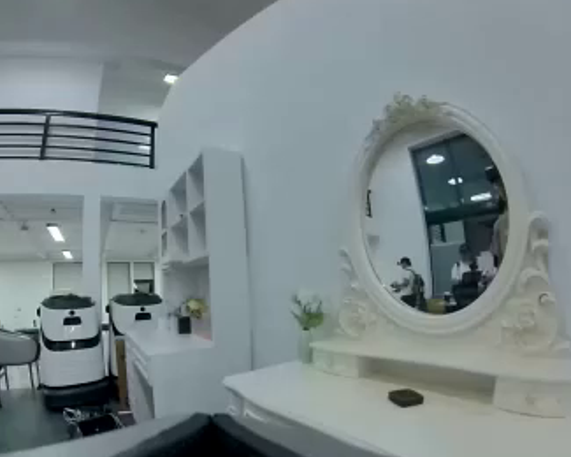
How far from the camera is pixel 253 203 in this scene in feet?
5.133

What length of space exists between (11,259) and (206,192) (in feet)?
16.041

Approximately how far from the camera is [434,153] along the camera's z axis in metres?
0.832

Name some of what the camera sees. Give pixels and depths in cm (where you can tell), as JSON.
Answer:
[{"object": "white dressing table", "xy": [475, 452]}, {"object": "flower vase", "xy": [308, 322], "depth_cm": 98.0}]

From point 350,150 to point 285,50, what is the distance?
79.7 centimetres

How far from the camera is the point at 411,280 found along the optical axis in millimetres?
837

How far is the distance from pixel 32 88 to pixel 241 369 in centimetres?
493.1

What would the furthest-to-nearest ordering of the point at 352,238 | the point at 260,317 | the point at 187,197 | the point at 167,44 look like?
the point at 167,44
the point at 187,197
the point at 260,317
the point at 352,238

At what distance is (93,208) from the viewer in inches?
112.27

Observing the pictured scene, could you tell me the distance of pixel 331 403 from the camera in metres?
0.584

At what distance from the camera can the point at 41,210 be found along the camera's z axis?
317.1 cm

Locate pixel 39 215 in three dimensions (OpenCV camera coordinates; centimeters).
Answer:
(-400.2, -42.8, 326.9)

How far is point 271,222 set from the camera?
1.423m

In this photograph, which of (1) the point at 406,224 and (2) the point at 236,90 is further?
(2) the point at 236,90

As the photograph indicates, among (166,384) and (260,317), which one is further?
(260,317)

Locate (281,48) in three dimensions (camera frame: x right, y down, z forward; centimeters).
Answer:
(2.5, -102.3, 145.0)

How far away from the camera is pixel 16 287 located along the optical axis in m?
3.183

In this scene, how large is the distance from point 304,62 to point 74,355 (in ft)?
9.232
